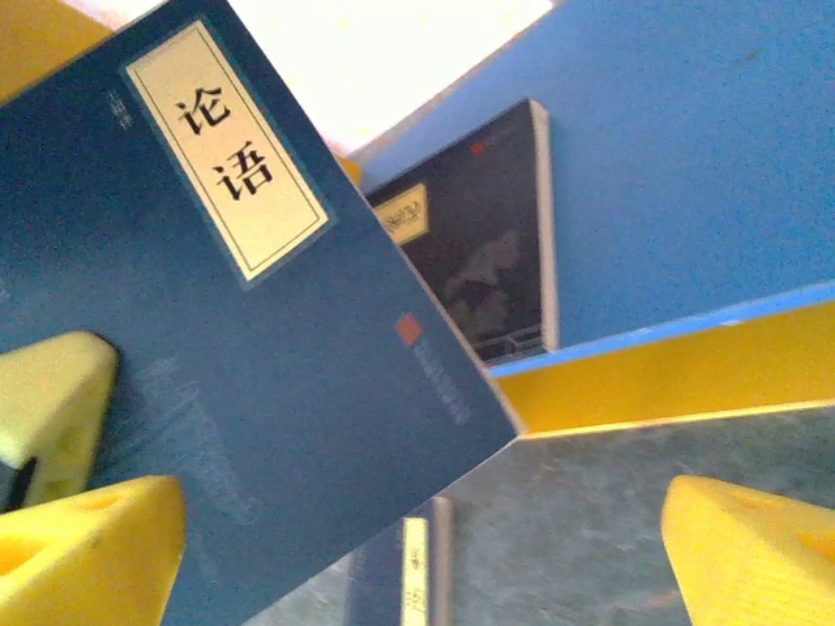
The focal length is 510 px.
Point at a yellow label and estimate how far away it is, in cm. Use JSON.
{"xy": [262, 208], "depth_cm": 15.0}
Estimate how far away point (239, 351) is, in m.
0.143
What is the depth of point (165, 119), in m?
0.163
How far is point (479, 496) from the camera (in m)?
0.401
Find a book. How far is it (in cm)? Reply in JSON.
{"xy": [184, 222], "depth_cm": 15.5}
